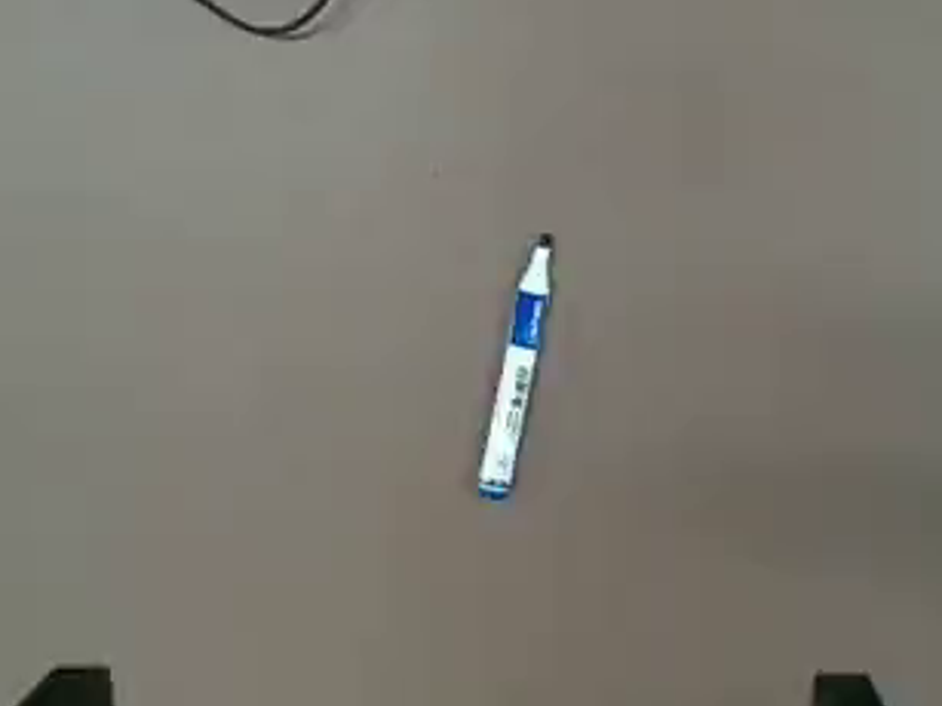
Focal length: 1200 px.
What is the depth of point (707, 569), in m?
0.619
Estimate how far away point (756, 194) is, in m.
0.601
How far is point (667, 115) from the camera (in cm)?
59.8
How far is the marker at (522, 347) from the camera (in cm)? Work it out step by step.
Real span ≈ 13.7 cm
Endpoints: (491, 499), (546, 234)
Span in pixels = sqrt((546 - 491)^2 + (499 - 234)^2) = 271 px
Depth = focal length * real span / span in pixels = 1200 * 13.7 / 271 = 60.7 cm
